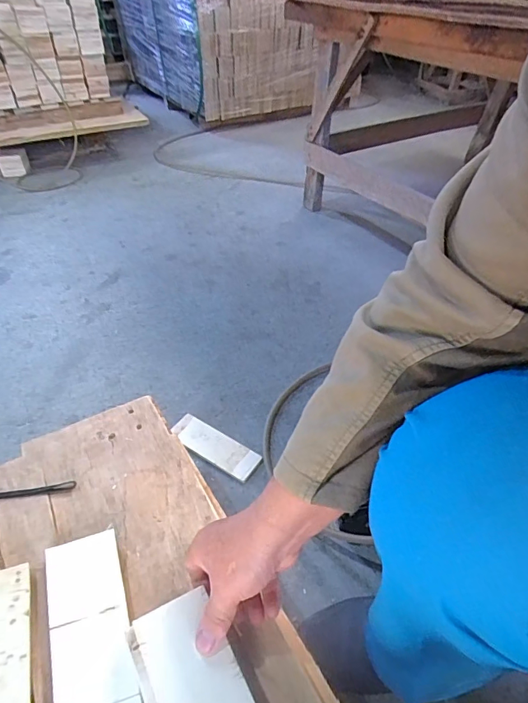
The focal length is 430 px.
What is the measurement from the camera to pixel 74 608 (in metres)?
0.43

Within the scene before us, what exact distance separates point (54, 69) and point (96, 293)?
3.222 ft

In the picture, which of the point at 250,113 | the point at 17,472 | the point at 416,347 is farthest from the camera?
the point at 250,113

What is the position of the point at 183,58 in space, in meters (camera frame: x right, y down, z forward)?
(-0.360, -1.305, 1.918)

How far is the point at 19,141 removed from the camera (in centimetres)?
162.7

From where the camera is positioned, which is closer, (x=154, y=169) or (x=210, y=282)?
(x=210, y=282)

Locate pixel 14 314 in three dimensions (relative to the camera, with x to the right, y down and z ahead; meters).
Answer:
(-0.622, -0.092, 1.078)

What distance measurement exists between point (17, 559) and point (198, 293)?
2.637ft

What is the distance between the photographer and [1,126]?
157.8 centimetres

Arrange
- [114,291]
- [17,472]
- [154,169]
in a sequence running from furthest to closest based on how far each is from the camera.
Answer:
[154,169] → [114,291] → [17,472]

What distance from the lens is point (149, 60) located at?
7.165 ft

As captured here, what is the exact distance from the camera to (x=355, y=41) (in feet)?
3.42

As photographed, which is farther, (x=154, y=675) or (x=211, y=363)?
(x=211, y=363)

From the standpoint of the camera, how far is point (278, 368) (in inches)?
38.39

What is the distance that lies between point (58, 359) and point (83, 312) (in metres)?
0.17

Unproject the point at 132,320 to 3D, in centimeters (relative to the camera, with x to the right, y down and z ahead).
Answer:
(-33.0, -7.7, 108.3)

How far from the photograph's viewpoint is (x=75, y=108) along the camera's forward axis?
1.66m

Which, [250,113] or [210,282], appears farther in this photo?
[250,113]

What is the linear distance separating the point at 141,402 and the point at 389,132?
4.759 ft

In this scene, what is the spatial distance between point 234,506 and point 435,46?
1.00 meters

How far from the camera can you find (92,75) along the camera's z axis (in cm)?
160.4

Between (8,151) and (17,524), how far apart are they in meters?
1.59

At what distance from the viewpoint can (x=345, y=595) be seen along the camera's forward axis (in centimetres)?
62.3
